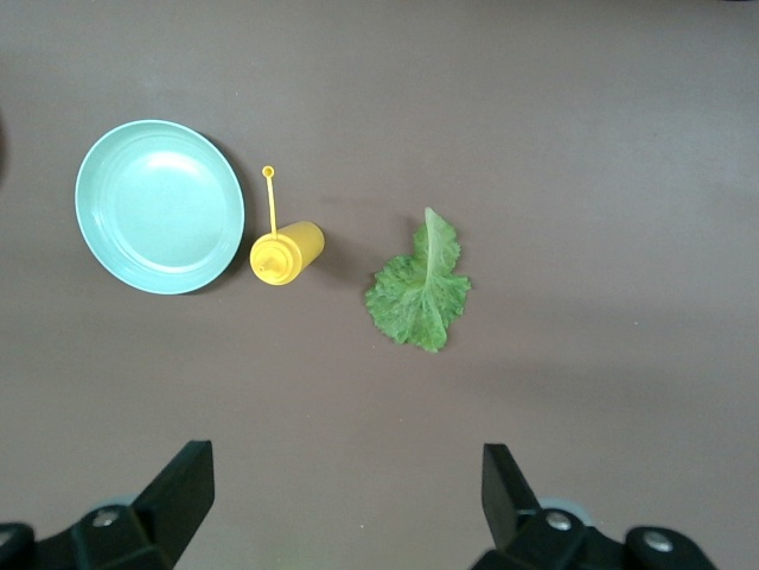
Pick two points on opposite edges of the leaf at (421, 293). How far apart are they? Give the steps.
Physical size ≈ 14.1 cm
Endpoints: (389, 336), (459, 246)
Size in pixels = √((459 − 389)² + (336 − 246)²) = 114 px
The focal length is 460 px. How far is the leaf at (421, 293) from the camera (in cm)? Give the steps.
Distance = focal length × physical size / size in pixels = 460 × 14.1 / 114 = 56.9 cm
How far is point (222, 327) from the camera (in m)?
0.58
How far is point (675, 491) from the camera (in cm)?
60.4
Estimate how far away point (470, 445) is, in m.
0.60
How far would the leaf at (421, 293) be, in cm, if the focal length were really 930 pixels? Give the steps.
Distance = focal length × physical size / size in pixels = 930 × 14.1 / 114 = 115.0 cm
